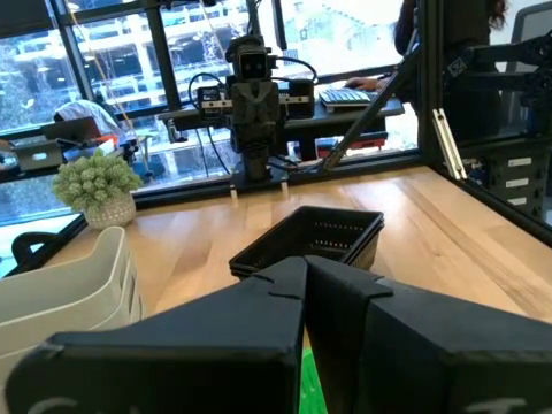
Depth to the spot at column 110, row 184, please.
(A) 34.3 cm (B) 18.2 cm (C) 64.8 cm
C
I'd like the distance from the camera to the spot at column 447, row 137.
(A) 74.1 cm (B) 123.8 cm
A
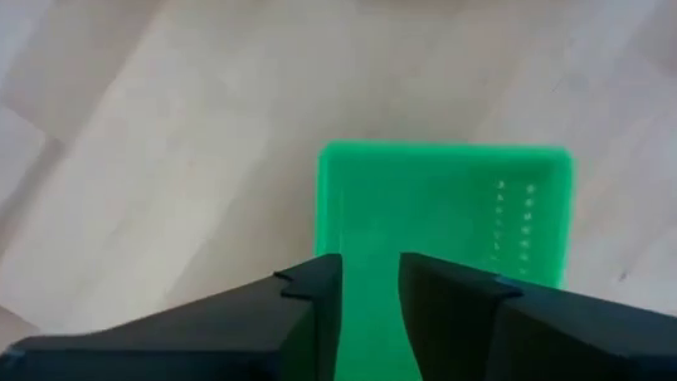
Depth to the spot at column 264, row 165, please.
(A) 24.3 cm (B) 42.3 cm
A
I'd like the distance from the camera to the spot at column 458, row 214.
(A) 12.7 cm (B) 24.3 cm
B
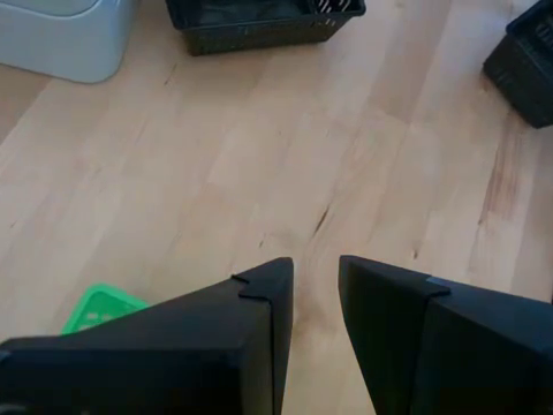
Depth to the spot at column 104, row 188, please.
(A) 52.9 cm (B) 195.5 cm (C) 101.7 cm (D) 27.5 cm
D
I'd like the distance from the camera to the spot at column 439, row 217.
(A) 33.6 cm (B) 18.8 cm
A
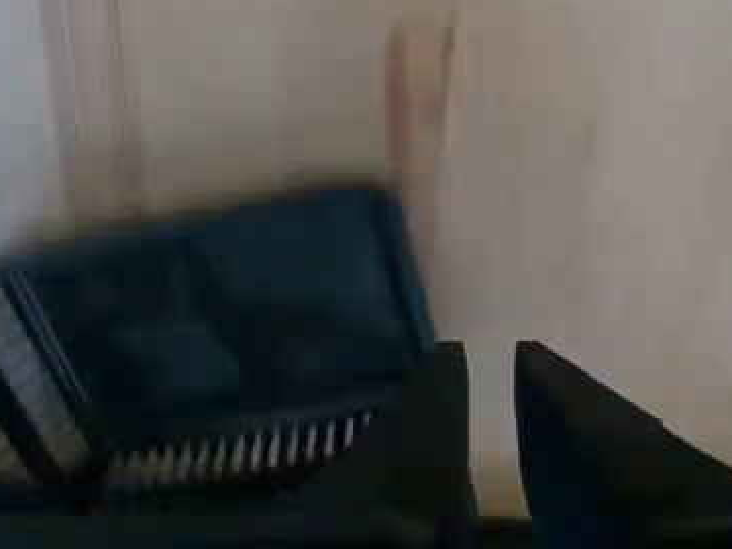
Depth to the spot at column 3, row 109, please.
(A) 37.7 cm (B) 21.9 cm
B
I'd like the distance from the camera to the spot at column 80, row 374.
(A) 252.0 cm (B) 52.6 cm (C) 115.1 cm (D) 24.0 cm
D
